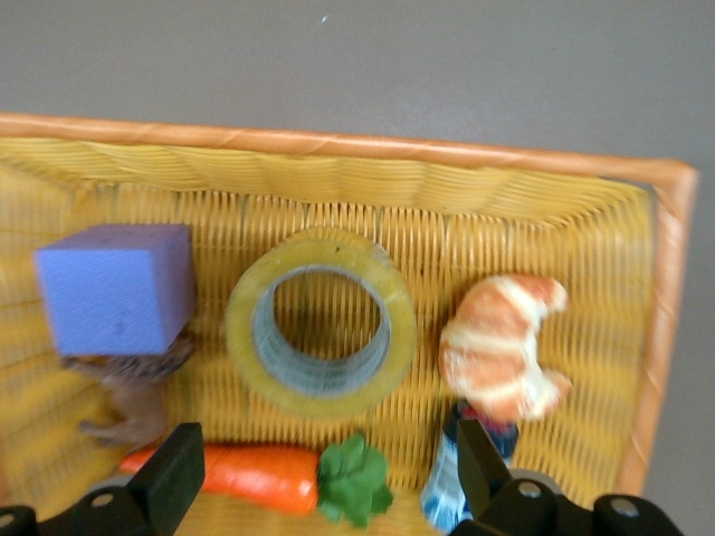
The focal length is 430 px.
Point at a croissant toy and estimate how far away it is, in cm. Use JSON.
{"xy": [499, 347], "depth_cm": 25.4}
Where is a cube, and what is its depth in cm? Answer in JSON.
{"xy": [116, 287], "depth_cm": 22.6}
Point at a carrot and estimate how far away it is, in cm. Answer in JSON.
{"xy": [251, 472], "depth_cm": 29.8}
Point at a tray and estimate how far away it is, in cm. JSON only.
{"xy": [335, 168], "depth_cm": 22.8}
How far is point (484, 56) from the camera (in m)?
0.267
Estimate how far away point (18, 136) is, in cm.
21.0
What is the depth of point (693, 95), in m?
0.270
